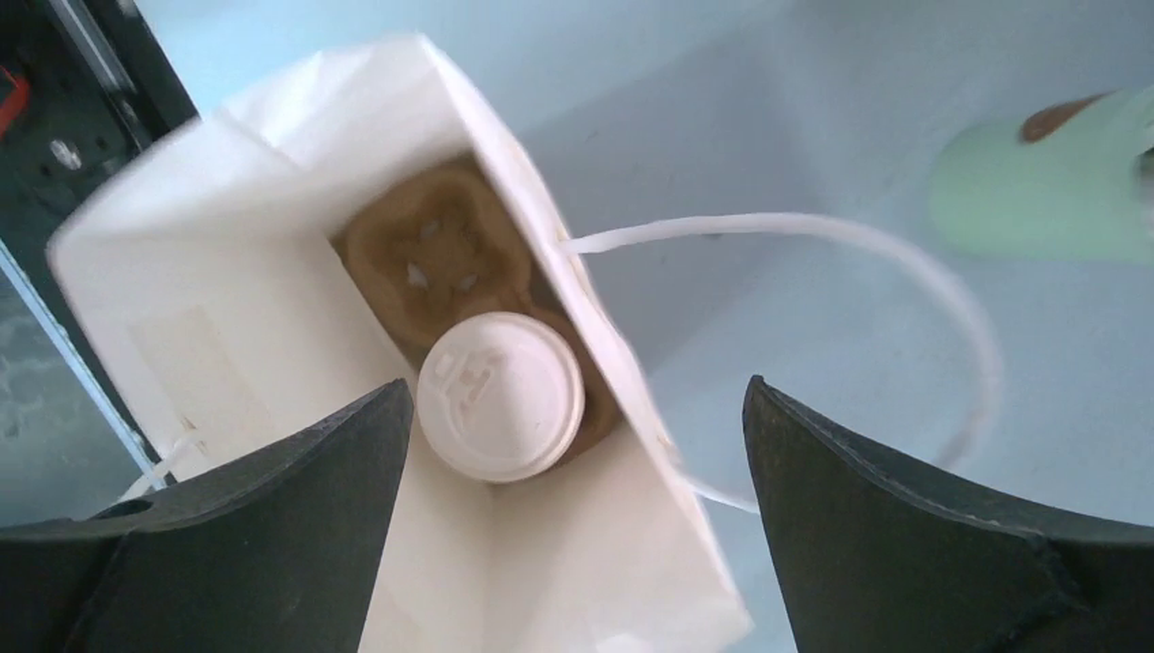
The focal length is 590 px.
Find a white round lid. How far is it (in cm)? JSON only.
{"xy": [498, 384], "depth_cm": 31.0}
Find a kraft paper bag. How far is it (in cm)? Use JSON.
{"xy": [562, 561], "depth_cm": 28.1}
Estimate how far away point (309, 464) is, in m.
0.09
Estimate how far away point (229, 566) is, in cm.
7.2
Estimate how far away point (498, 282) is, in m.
0.40
